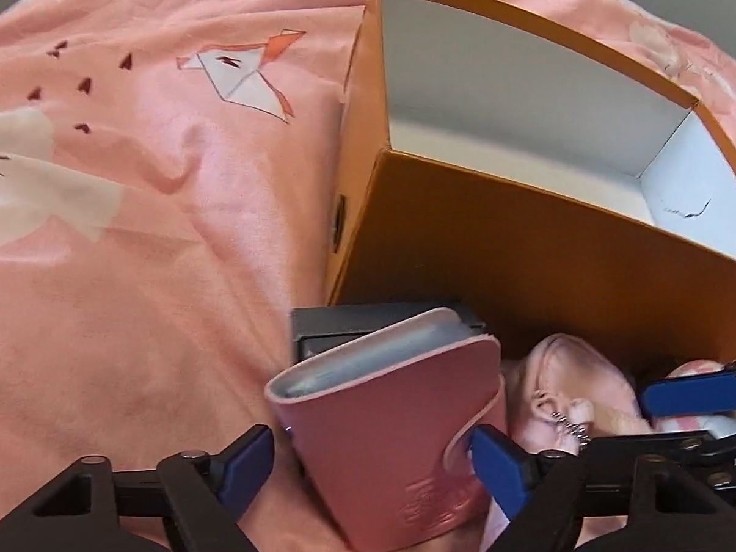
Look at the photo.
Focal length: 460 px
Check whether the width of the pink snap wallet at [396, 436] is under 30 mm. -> No.
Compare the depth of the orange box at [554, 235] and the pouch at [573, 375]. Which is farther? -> The pouch.
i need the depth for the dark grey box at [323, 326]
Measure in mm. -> 160 mm.
